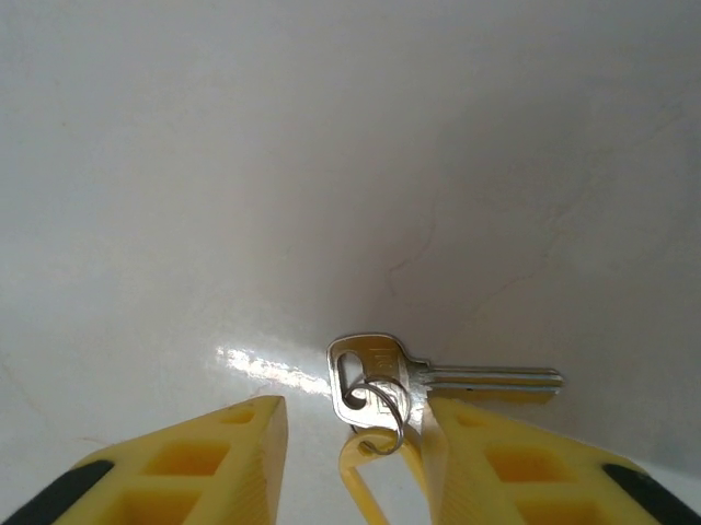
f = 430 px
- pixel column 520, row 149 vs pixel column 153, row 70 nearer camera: pixel column 520, row 149
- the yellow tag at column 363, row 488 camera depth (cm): 11.3
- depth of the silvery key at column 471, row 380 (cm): 9.8
